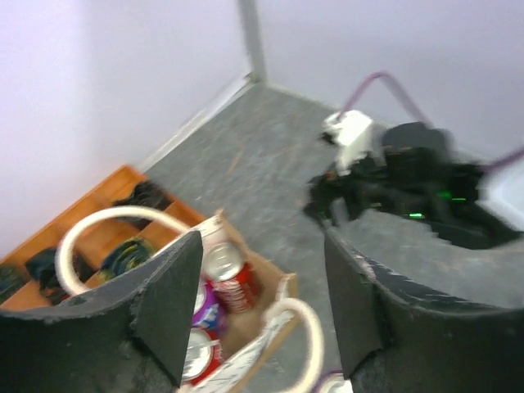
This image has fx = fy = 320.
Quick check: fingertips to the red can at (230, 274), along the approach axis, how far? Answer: The red can at (230, 274): 3.9 in.
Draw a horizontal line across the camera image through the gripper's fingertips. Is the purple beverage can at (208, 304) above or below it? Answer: In the camera image, the purple beverage can at (208, 304) is below the gripper's fingertips.
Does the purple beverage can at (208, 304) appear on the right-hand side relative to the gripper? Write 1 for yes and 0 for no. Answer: 0
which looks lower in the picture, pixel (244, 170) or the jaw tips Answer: In the picture, the jaw tips appear lower than pixel (244, 170).
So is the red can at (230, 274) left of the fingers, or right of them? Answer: It's left for the red can at (230, 274).
